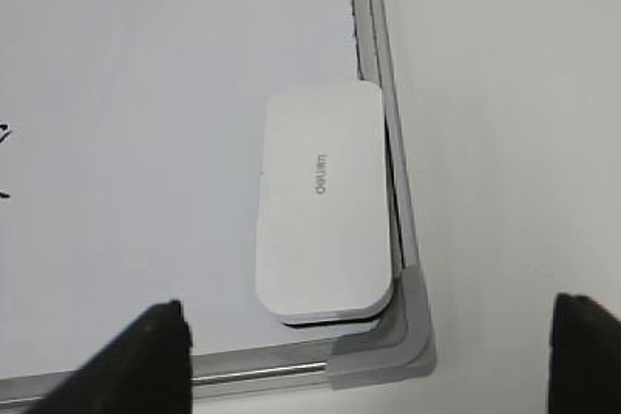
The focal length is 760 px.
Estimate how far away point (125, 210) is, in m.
0.399
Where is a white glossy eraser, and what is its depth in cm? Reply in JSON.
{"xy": [323, 234], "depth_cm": 37.0}
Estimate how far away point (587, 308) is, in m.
0.112
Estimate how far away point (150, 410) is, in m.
0.100
